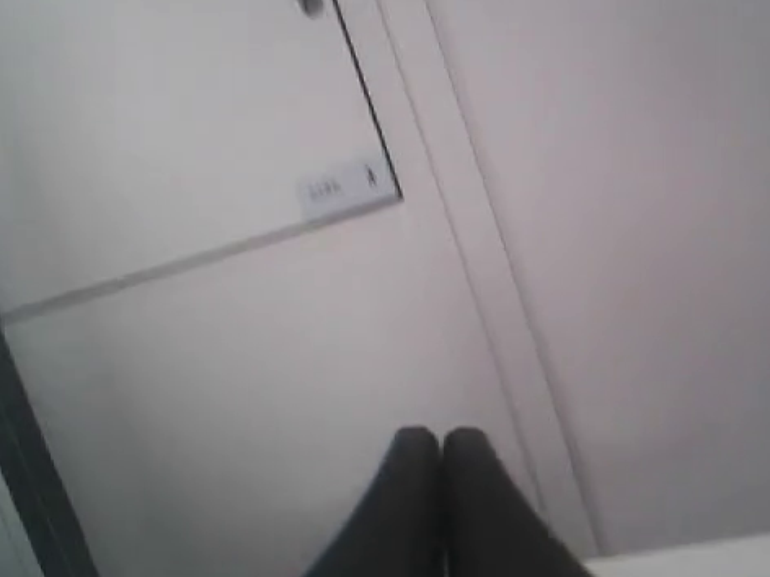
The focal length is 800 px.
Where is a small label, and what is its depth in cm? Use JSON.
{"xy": [359, 184], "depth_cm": 101.1}
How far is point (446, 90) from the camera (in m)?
0.980
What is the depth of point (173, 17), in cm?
100.7
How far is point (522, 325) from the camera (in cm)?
103.3
